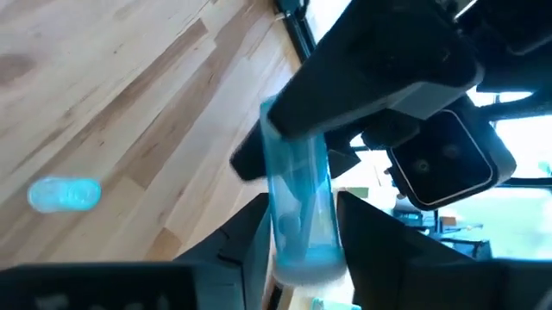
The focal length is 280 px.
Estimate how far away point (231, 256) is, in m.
0.06
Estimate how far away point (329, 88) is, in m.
0.09
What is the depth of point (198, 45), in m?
0.38
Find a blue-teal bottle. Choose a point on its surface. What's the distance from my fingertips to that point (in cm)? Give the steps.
Where the fingertips would meet: pixel (308, 202), depth: about 10.9 cm
Blue-teal bottle: pixel (56, 194), depth: about 19.4 cm
Forward = object depth - fingertip depth = 19.4 - 10.9 = 8.5 cm
Right of the fingertips: about -16.9 cm
Down from the fingertips: about 0.9 cm
Distance = sqrt(forward^2 + right^2 + down^2) = sqrt(8.5^2 + (-16.9)^2 + 0.9^2) = 18.9 cm
